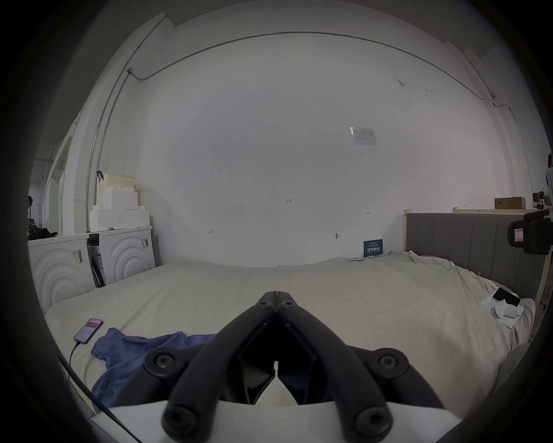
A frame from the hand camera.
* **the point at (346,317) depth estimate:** 17.9 inches.
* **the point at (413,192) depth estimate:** 43.2 inches.
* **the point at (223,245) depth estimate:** 49.5 inches.
